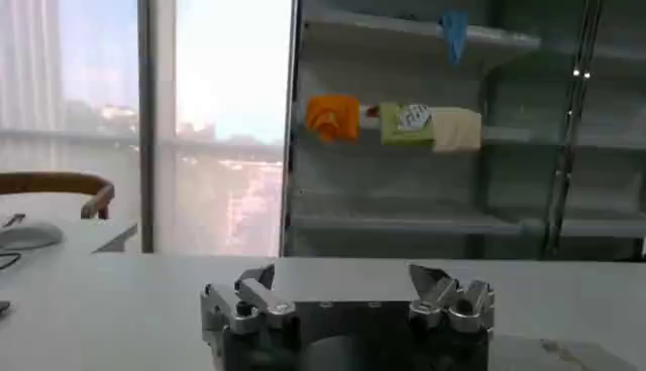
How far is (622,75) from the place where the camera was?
161.0 cm

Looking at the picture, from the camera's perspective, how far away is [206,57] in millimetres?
1609

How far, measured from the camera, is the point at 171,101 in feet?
5.36

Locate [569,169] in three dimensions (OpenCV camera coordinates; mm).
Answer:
(870, -71, 1169)

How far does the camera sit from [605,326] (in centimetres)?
46.4

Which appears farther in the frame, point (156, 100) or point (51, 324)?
point (156, 100)

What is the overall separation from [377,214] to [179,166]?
1.04 m

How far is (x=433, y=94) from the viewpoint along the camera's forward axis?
61.57 inches

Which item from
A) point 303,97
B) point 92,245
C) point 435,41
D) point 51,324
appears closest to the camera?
point 51,324

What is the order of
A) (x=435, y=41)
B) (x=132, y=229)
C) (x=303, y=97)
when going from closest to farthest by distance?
(x=132, y=229), (x=435, y=41), (x=303, y=97)

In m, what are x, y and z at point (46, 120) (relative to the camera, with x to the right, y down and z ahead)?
(-1.347, -0.337, 1.605)

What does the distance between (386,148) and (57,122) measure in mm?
1599

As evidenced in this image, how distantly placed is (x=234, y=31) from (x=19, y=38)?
3.223 feet

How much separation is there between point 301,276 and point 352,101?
0.75 m

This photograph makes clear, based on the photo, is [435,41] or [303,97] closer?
[435,41]

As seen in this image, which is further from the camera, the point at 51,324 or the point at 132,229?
the point at 132,229

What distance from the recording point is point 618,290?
59.1 centimetres

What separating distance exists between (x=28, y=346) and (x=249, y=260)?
1.025 feet

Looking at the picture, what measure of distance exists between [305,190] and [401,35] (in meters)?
0.75

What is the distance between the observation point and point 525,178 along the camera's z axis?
158.1cm

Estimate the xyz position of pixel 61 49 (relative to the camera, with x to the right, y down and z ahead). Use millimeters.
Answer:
(-1243, -662, 1561)

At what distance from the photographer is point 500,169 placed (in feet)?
5.07

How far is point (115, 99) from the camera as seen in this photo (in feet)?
5.31
